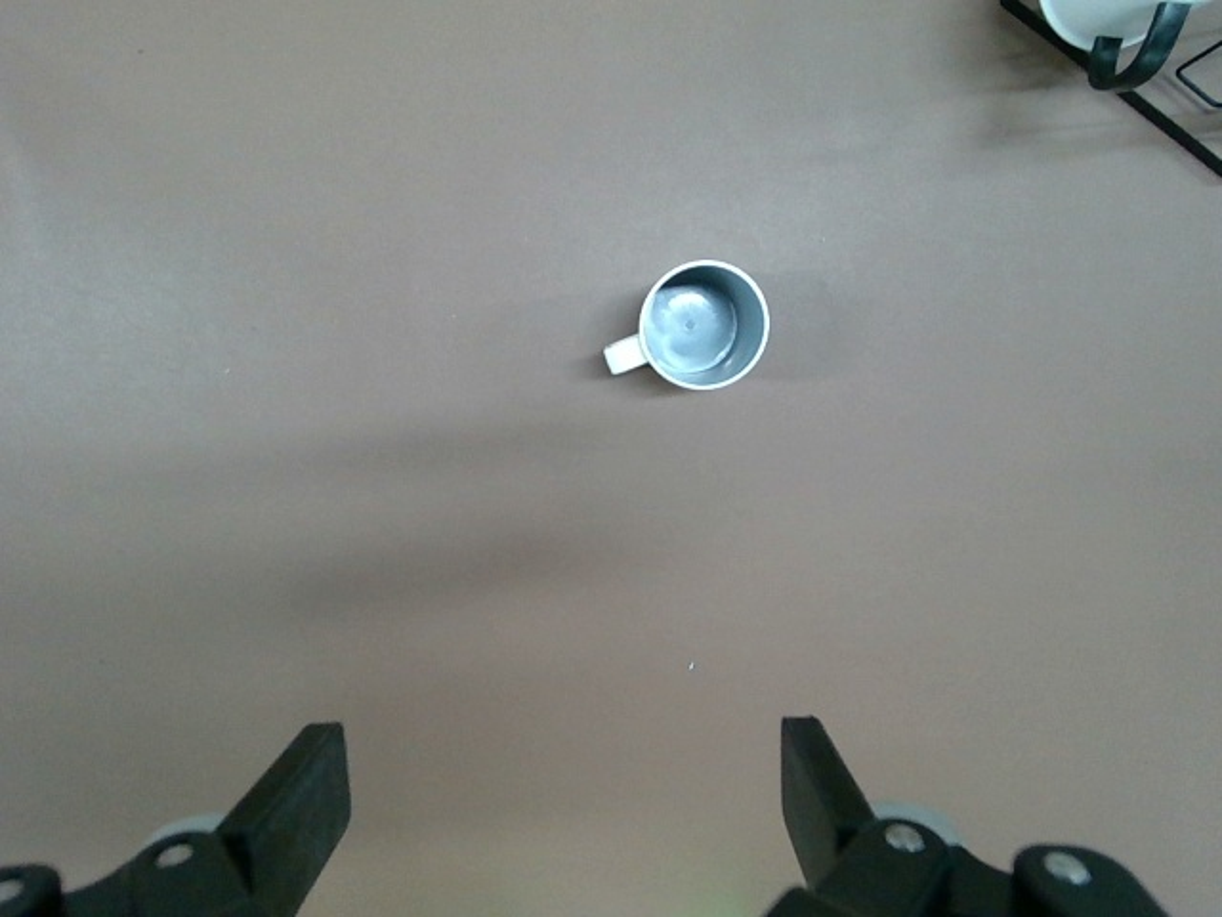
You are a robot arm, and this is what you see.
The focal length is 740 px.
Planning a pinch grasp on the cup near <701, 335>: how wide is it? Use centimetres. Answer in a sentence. The estimated width of the cup near <701, 335> is 9.5 cm.
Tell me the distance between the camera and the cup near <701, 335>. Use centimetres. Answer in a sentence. The scene depth at the cup near <701, 335> is 56.0 cm.
